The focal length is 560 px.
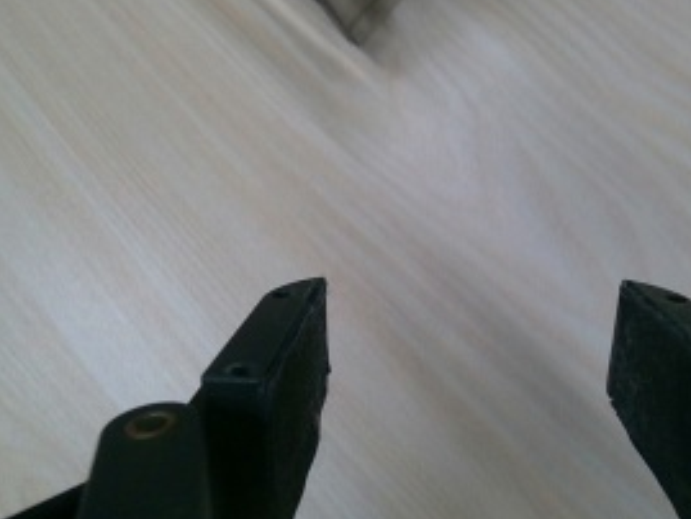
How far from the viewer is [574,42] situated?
18.8 cm

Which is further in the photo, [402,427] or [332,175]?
[332,175]

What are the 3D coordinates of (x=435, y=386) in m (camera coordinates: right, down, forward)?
(0.028, 0.039, 0.168)

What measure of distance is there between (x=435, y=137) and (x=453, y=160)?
0.010 m

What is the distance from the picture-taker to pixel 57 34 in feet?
0.727

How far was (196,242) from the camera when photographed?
0.632 feet

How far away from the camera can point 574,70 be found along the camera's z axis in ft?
0.609

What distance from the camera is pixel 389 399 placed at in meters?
0.170

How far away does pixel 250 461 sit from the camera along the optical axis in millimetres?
72

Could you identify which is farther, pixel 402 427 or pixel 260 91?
pixel 260 91

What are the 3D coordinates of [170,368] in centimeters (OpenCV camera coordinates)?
(-5.4, 3.5, 18.4)

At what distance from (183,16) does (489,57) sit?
0.112 m

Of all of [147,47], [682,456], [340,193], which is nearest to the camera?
[682,456]

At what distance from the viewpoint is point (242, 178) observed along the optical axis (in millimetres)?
196

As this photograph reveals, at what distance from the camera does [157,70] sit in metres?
0.211

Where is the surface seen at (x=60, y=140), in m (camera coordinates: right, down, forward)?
(-0.099, -0.042, 0.210)

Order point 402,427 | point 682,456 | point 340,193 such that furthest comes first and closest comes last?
point 340,193, point 402,427, point 682,456

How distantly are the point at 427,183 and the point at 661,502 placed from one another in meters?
0.120

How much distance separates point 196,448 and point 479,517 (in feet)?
0.398

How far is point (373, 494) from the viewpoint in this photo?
16.4cm

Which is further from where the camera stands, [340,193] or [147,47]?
[147,47]

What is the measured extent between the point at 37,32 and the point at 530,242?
19.5 centimetres

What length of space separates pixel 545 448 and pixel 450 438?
1.12 inches
